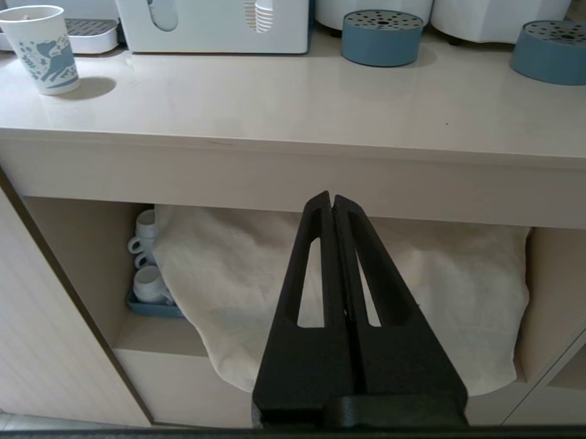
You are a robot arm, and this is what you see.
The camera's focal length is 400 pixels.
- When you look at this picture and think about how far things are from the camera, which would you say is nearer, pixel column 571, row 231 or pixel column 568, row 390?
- pixel column 571, row 231
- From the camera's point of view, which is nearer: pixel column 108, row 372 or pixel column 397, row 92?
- pixel column 397, row 92
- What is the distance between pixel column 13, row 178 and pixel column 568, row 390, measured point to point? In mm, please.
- 962 mm
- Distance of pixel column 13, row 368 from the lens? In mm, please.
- 861 mm
